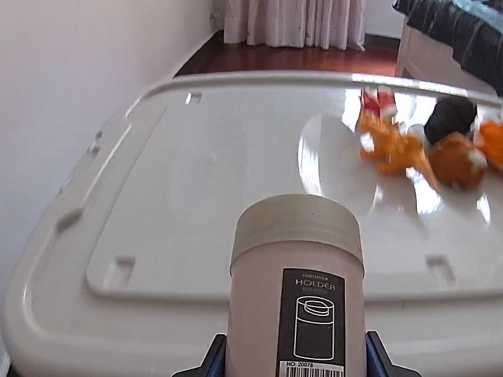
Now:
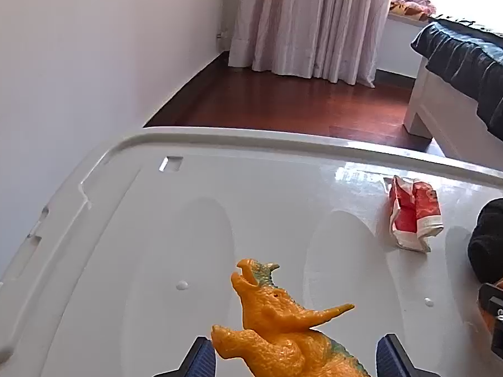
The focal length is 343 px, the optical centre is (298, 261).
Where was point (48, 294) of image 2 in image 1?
[110, 179]
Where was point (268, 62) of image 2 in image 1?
[261, 36]
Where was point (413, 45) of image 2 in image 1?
[395, 6]
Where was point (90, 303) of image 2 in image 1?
[144, 177]
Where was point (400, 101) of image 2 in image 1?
[388, 61]
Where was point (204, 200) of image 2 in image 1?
[222, 116]
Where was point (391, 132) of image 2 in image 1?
hidden
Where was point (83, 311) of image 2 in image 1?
[139, 182]
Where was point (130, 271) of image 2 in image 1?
[173, 157]
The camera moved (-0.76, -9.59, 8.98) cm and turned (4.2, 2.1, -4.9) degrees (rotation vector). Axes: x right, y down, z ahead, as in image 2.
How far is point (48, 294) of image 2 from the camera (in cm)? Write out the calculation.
In image 1: (110, 179)
Lens distortion: too large to triangulate
Estimated depth ≈ 19.3 cm
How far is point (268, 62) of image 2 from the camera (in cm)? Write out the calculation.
In image 1: (261, 36)
Lens distortion: too large to triangulate
Estimated depth ≈ 163.8 cm
